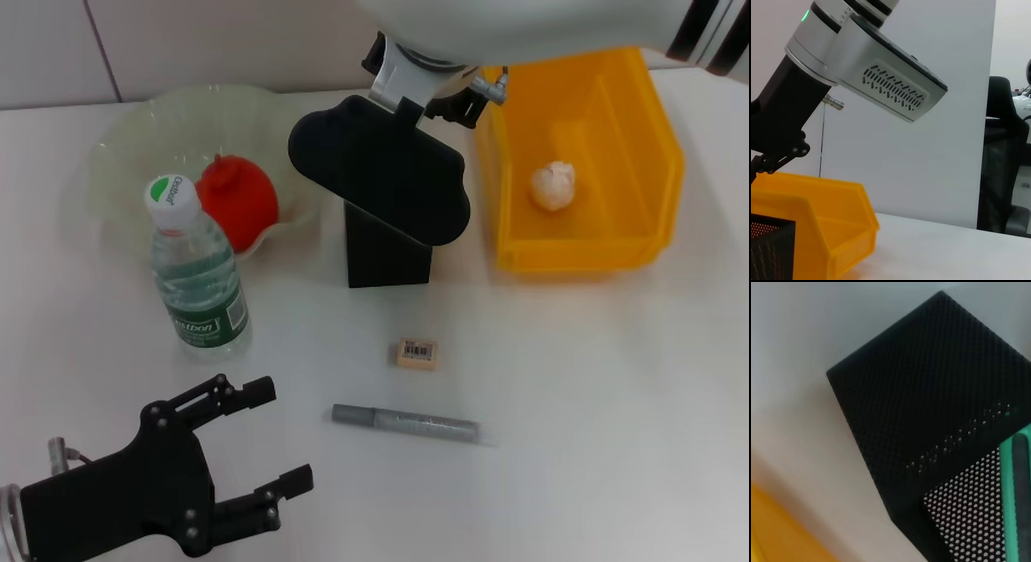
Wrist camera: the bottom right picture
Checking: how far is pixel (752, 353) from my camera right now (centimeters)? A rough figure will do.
23 centimeters

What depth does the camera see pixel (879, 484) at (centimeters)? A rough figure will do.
17 centimeters

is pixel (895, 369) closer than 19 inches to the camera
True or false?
True

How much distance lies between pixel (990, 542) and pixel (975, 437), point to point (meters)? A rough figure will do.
0.07 meters

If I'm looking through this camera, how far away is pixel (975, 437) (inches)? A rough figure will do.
6 inches

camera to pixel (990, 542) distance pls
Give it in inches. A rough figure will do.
8 inches

